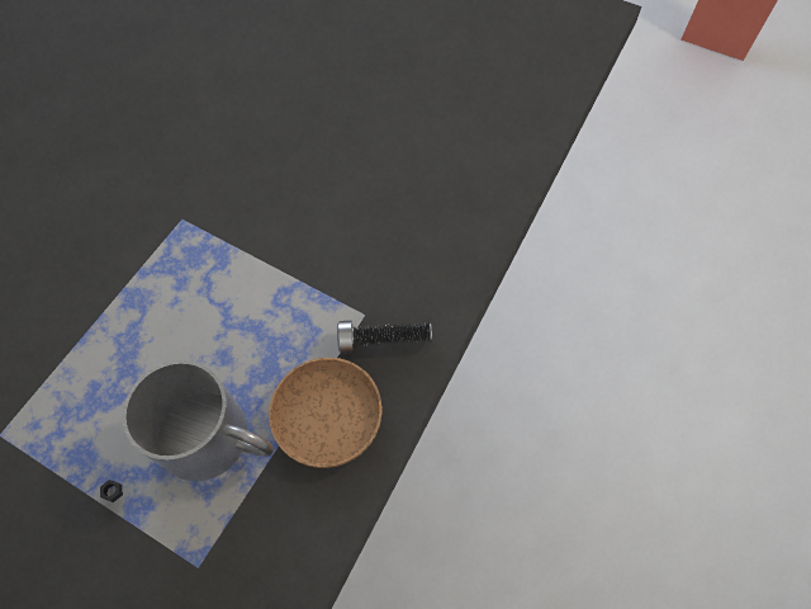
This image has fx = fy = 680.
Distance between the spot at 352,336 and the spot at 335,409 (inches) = 2.7
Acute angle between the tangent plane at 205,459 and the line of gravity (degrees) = 0
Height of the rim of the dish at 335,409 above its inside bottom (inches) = 0.6
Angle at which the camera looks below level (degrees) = 64
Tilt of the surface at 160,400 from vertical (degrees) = 0
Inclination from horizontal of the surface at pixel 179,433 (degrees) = 0
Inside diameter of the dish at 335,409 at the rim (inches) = 3.8
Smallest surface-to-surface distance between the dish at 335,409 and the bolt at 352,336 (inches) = 0.3
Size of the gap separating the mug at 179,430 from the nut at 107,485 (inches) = 1.5
